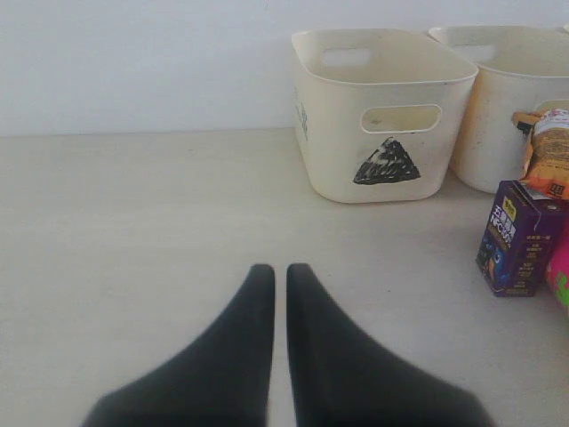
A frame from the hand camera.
- How far does the camera sit from pixel [368, 58], in m? Reply in plain English.
- Somewhere near 0.656m.
- How far does the camera sit from pixel [432, 19], in m? Reply in plain English.
- Somewhere near 0.636m.
- How far does the camera sit from pixel [31, 140], in m? Reply in plain English.
- Somewhere near 0.666m.
- How far does the camera sit from pixel [54, 326], in m? Reply in plain English.
- Somewhere near 0.357m.
- How far does the camera sit from pixel [353, 42], in m? Reply in plain English.
- Somewhere near 0.635m.
- How far does the camera sit from pixel [340, 205], in m? Reply in plain English.
- Somewhere near 0.501m.
